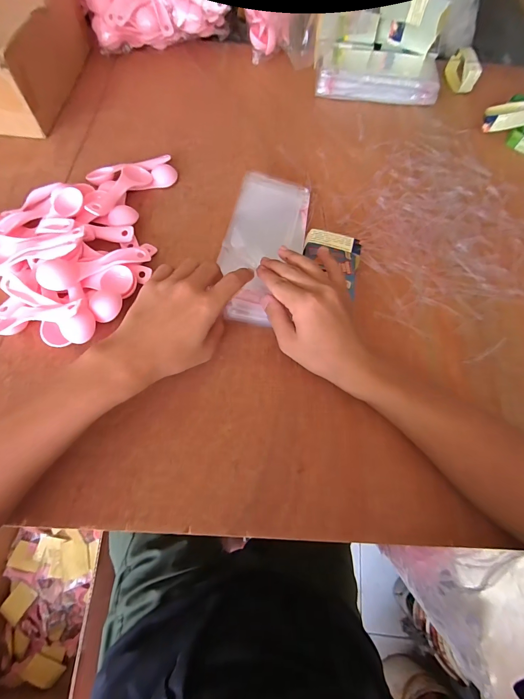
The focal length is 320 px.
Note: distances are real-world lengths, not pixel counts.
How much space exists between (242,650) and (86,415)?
1.125ft

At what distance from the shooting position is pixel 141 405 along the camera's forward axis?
1.094 feet

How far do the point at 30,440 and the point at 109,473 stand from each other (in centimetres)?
9.5

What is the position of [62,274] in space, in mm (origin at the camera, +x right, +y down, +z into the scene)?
(-210, -78, 341)

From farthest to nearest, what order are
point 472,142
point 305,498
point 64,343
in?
point 472,142, point 64,343, point 305,498

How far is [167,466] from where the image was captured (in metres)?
0.308

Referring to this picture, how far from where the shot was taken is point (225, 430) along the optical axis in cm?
32.2

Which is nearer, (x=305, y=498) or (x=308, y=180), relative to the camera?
(x=305, y=498)

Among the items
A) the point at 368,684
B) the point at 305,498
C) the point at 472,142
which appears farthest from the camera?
the point at 472,142

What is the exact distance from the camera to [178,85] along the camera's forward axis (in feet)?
1.851

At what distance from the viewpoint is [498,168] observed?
51.2 cm

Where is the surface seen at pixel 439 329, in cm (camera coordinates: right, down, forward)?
(20.9, -2.4, 38.1)

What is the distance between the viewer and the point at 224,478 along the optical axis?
0.305m

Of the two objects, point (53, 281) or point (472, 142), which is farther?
point (472, 142)

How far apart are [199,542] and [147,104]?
0.693m

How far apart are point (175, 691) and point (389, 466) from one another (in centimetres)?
33.4

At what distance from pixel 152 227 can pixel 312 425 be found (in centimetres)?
32.4

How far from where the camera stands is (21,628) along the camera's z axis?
92.5 cm

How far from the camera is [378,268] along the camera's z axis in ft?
1.353

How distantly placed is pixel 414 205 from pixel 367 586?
46.74 inches

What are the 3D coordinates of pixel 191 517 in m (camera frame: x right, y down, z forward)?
(-0.064, 0.151, 0.291)

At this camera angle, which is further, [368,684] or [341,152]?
[341,152]

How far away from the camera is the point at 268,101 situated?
0.556 meters
